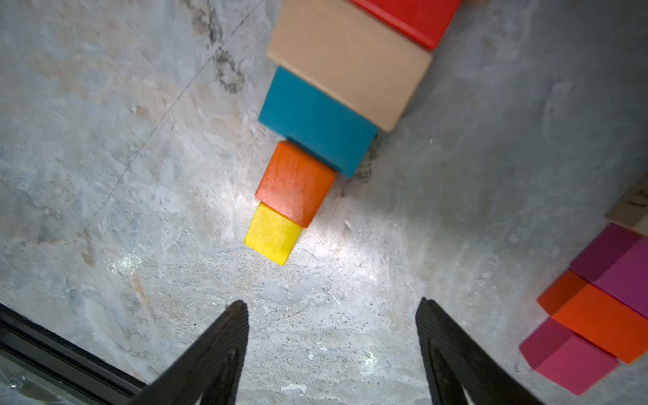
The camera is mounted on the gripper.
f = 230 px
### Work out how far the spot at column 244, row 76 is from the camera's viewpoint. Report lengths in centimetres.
12.5 cm

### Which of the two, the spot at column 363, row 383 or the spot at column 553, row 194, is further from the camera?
the spot at column 363, row 383

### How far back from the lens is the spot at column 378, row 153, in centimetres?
12.7 cm

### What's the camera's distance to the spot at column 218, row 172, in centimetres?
14.0 cm

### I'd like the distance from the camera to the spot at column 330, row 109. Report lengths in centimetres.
10.1 cm

